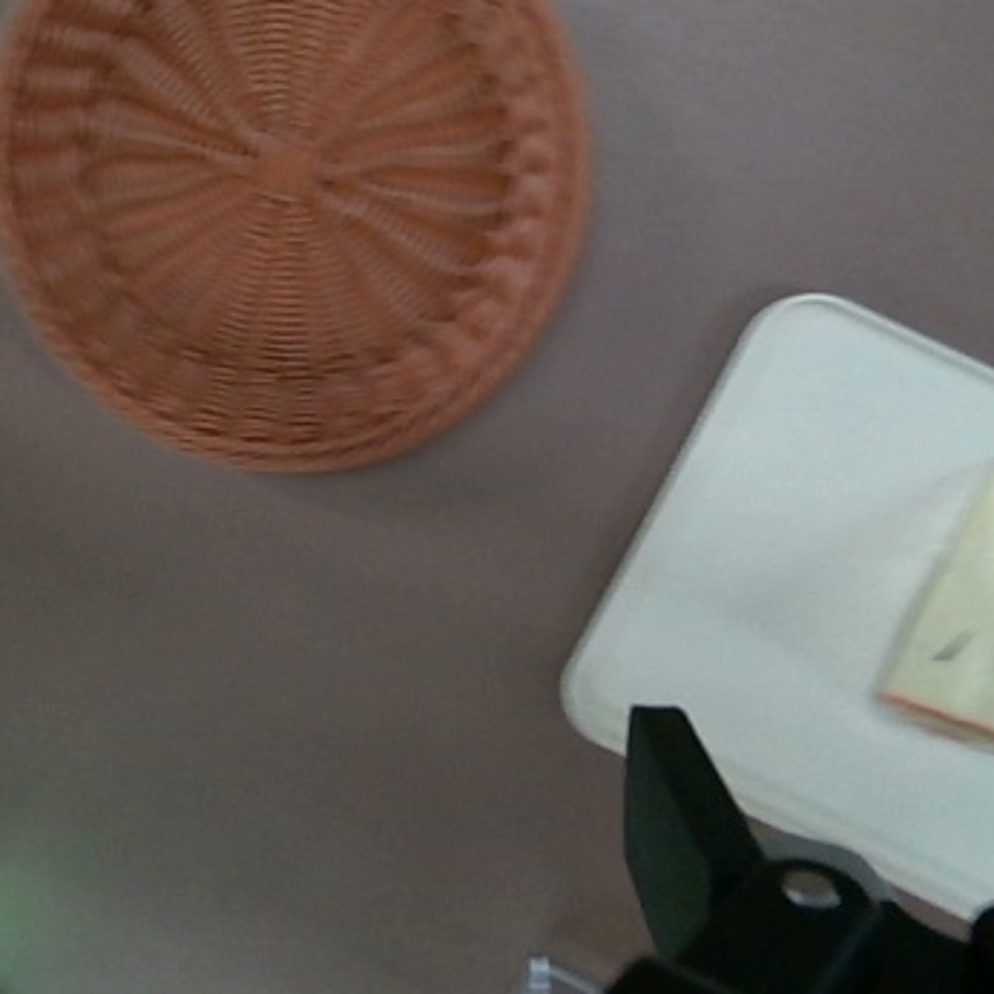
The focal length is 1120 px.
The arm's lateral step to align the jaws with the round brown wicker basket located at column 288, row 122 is 36 mm to the left.
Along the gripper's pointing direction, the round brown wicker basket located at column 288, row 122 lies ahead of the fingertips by 419 mm.
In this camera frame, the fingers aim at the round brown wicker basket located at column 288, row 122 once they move up.
